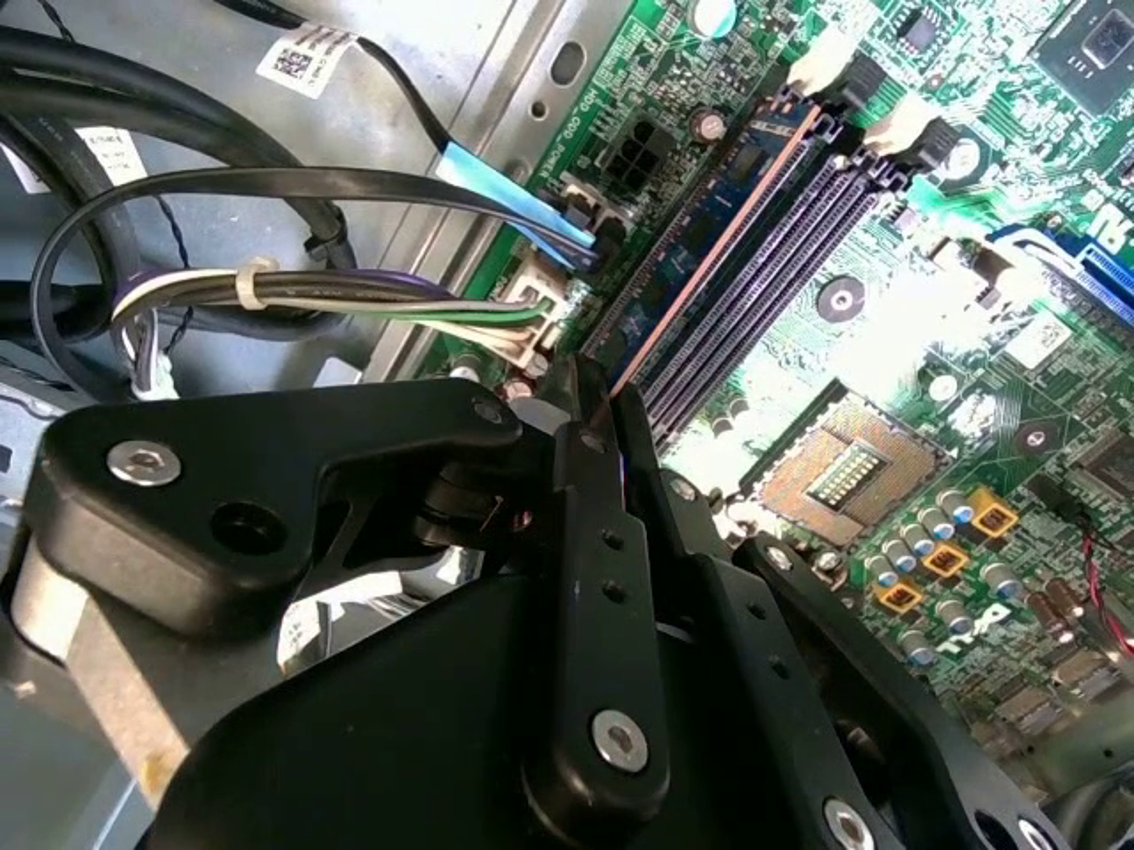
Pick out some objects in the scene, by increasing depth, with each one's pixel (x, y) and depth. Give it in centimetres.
cylindrical capacitor: [709, 126], 14.3 cm
cylindrical capacitor: [466, 367], 17.7 cm
cylindrical capacitor: [739, 411], 19.1 cm
green motherboard: [911, 418], 19.3 cm
cylindrical capacitor: [955, 505], 20.1 cm
cylindrical capacitor: [934, 521], 20.5 cm
cylindrical capacitor: [916, 537], 20.7 cm
cylindrical capacitor: [897, 551], 21.1 cm
cylindrical capacitor: [879, 569], 21.4 cm
cylindrical capacitor: [998, 578], 21.6 cm
cylindrical capacitor: [1058, 590], 22.3 cm
cylindrical capacitor: [1040, 604], 22.5 cm
cylindrical capacitor: [954, 615], 22.7 cm
cylindrical capacitor: [913, 643], 23.1 cm

